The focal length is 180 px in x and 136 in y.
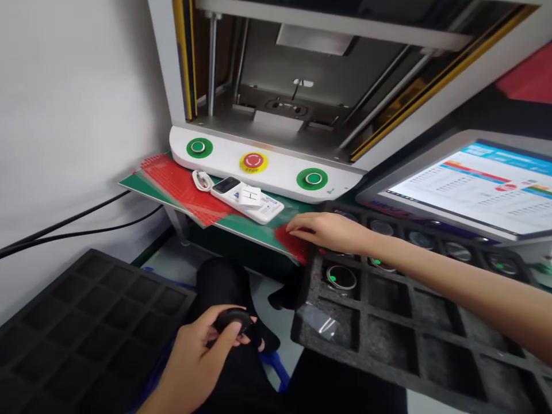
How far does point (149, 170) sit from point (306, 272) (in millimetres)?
414

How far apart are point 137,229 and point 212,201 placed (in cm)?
42.9

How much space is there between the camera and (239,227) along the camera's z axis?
0.34m

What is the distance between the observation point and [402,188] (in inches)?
16.14

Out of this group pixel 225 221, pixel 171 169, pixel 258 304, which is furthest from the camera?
pixel 258 304

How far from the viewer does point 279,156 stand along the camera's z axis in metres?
0.39

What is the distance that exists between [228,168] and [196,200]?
112 millimetres

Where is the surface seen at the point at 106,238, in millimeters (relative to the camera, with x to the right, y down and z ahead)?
(-501, 128, 438)

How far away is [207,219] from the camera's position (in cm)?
33.0

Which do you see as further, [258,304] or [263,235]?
[258,304]

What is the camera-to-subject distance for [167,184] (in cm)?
35.0

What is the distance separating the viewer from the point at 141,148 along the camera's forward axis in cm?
35.2

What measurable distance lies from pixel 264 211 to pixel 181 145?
265 mm

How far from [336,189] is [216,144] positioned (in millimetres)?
273

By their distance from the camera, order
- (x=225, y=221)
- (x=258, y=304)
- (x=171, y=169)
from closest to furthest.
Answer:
1. (x=225, y=221)
2. (x=171, y=169)
3. (x=258, y=304)

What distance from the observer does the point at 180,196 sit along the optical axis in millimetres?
344

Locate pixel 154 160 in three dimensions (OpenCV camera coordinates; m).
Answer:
(-0.289, -0.150, 0.383)

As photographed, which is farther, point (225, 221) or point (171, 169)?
point (171, 169)

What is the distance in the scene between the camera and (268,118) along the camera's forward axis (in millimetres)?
404

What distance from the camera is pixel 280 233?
364 mm

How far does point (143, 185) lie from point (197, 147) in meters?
0.16

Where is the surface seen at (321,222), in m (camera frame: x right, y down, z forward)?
(0.059, 0.029, 0.283)
